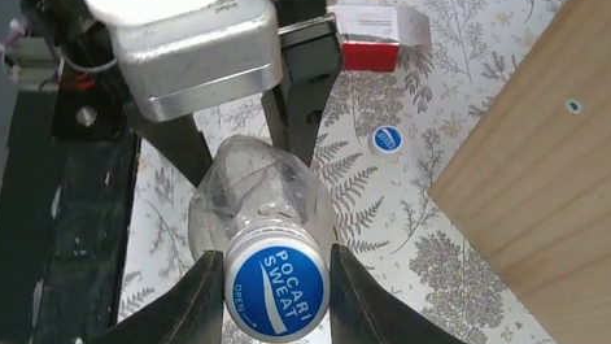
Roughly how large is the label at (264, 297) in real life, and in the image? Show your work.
True size ≈ 2.4 cm
Edges: (235, 309), (319, 275)
Size in pixels = √((319 - 235)² + (309 - 275)²) = 91 px
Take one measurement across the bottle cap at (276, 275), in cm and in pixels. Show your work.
True size ≈ 3.2 cm
Edges: (276, 225), (276, 343)
Size in pixels = 343 - 225 = 118 px
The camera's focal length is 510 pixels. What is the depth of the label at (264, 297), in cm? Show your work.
Depth = focal length × true size / size in pixels = 510 × 2.4 / 91 = 13.5 cm
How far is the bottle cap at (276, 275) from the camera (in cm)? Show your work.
Depth = focal length × true size / size in pixels = 510 × 3.2 / 118 = 13.8 cm
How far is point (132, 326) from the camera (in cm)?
8.8
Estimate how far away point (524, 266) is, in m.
0.398
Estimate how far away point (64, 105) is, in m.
0.501
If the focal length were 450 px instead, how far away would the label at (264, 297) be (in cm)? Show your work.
Depth = focal length × true size / size in pixels = 450 × 2.4 / 91 = 11.9 cm
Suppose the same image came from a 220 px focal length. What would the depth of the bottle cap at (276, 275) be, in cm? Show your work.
Depth = focal length × true size / size in pixels = 220 × 3.2 / 118 = 6.0 cm
